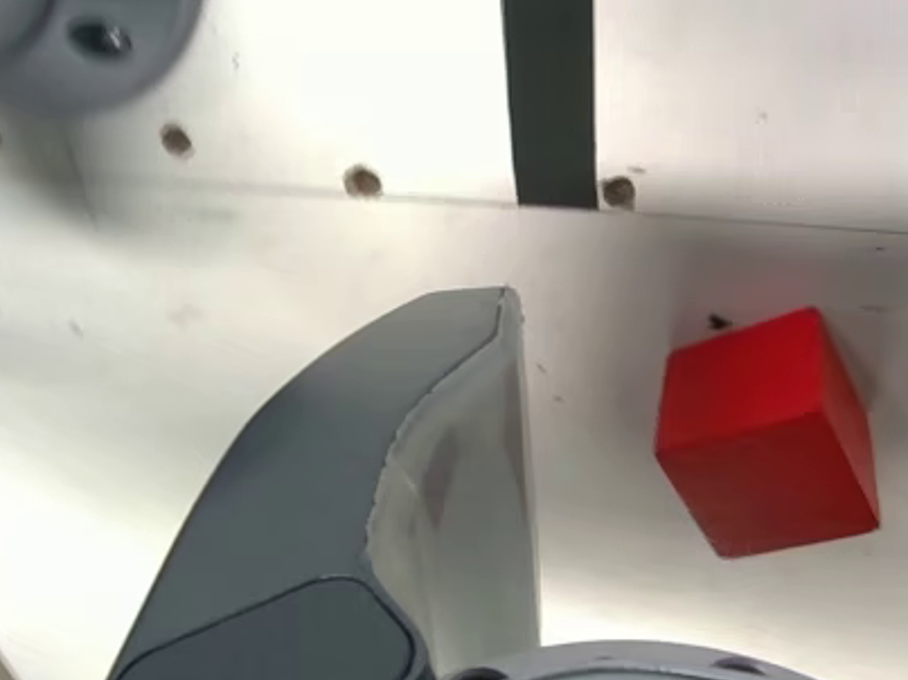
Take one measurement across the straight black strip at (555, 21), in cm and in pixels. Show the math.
Real size ≈ 1.9 cm
Opposite edges: (503, 23), (591, 21)
Apparent size = √((591 − 503)² + (23 − 21)²) = 88 px
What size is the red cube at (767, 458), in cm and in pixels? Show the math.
Real size ≈ 5.5 cm
Opposite edges: (729, 331), (794, 545)
Apparent size = √((794 − 729)² + (545 − 331)²) = 224 px
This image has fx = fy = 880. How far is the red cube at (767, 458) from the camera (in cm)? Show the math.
Depth = focal length × real size ÷ apparent size = 880 × 5.5 ÷ 224 = 21.6 cm
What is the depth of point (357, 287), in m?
0.244
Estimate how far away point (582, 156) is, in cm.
20.5
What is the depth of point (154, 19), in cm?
19.6
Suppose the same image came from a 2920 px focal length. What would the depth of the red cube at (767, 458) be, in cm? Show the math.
Depth = focal length × real size ÷ apparent size = 2920 × 5.5 ÷ 224 = 71.7 cm
